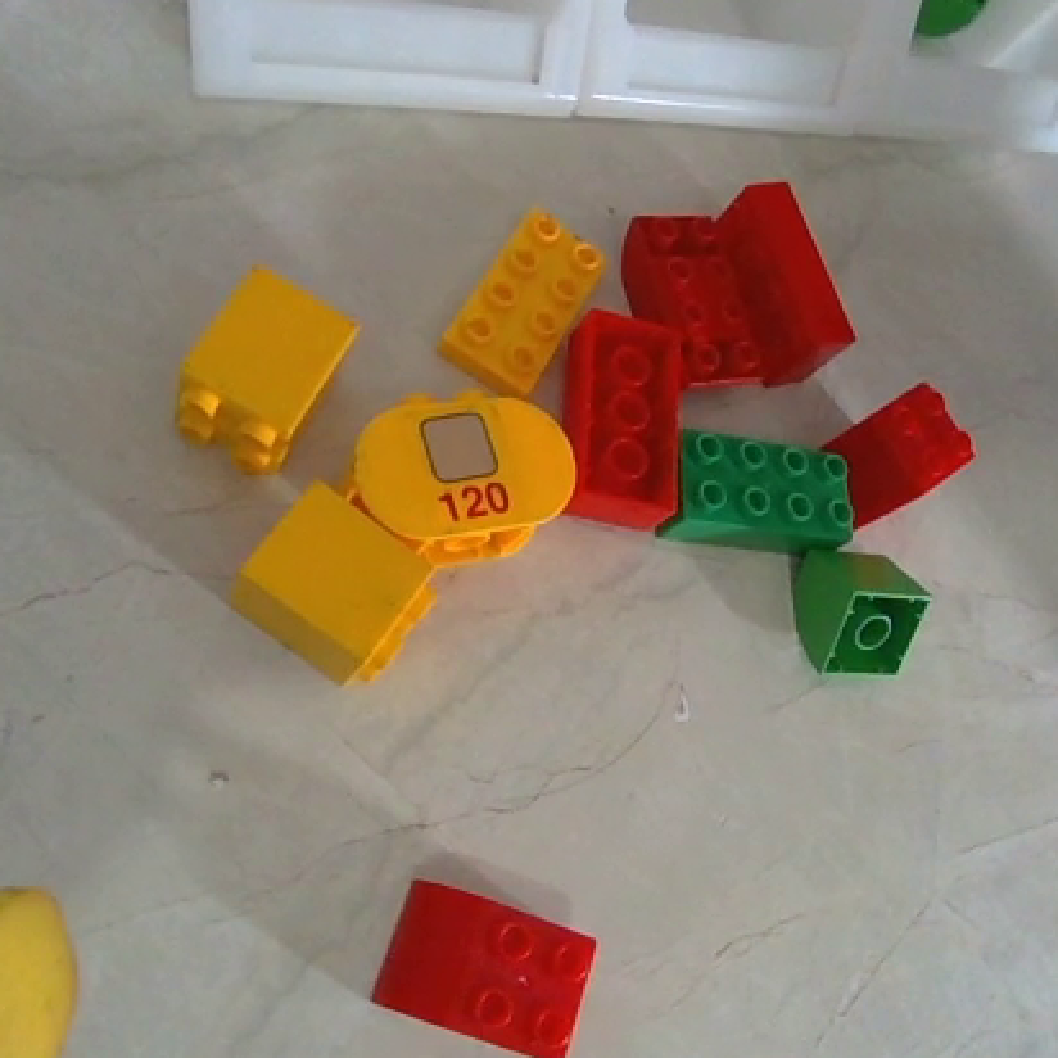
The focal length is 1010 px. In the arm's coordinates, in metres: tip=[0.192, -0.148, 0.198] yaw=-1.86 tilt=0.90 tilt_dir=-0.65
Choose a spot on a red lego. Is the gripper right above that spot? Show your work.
Red lego: pixel (473, 966)
Spot straight below the gripper: (276, 949)
Error right in the picture ≈ 0.045 m
Error up in the picture ≈ -0.004 m
Picture right, in the arm's axes = (cos(yaw), sin(yaw)) = (cos(-1.86), sin(-1.86)) = (-0.285, -0.958)
Picture up, in the arm's axes = (-sin(yaw), cos(yaw)) = (0.958, -0.285)
Move = error right · picture right + error up · picture up = 0.045 · (-0.285, -0.958) + (-0.004) · (0.958, -0.285) = (-0.017, -0.042) m
New position = tip + move = (0.192, -0.148) + (-0.017, -0.042) = (0.175, -0.190) m
Length of the move = √((-0.017)² + (-0.042)²) = 0.045 m
Lined up (within 0.02 m)? 0.045 ≥ 0.02, so no
